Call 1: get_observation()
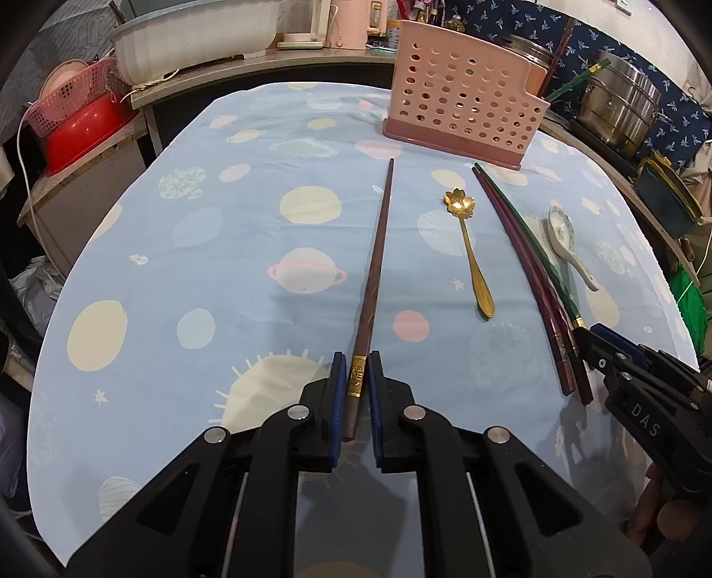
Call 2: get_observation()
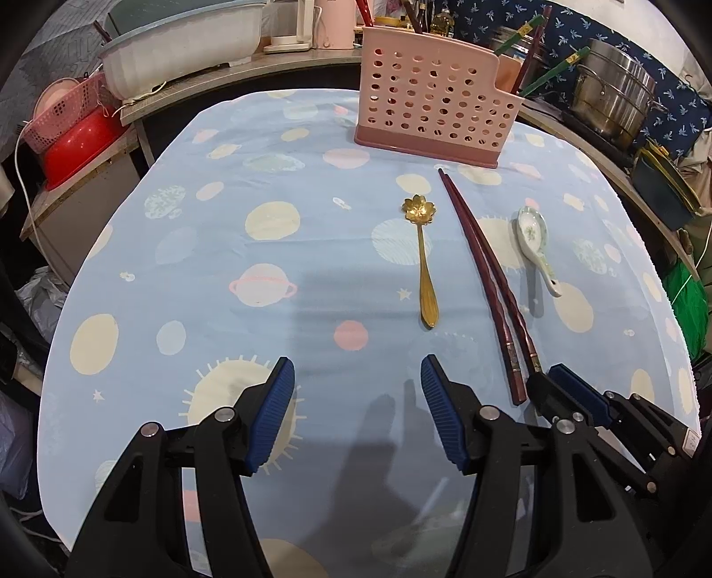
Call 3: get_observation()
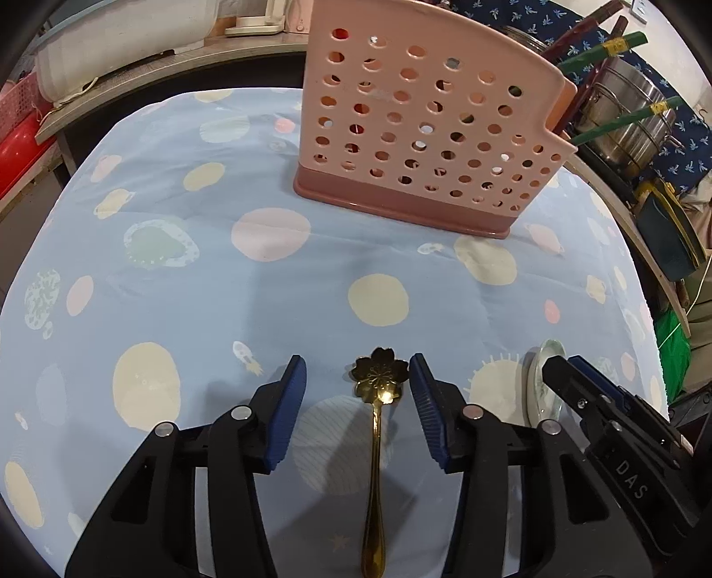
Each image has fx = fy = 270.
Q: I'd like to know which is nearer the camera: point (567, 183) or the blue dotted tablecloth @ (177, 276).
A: blue dotted tablecloth @ (177, 276)
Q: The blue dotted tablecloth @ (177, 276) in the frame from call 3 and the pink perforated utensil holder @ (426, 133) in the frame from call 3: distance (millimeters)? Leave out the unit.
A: 166
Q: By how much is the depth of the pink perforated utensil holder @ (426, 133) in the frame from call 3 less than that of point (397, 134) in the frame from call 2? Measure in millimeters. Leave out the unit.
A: 141
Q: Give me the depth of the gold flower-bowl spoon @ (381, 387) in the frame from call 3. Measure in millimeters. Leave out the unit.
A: 123
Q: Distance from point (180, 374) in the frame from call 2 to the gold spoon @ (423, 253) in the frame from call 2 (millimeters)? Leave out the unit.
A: 185
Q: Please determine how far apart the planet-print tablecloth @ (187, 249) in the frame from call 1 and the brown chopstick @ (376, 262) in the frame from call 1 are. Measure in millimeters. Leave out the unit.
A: 128
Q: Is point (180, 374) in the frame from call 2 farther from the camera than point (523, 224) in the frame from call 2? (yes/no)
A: No
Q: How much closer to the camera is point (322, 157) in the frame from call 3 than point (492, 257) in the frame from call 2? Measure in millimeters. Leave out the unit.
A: 33
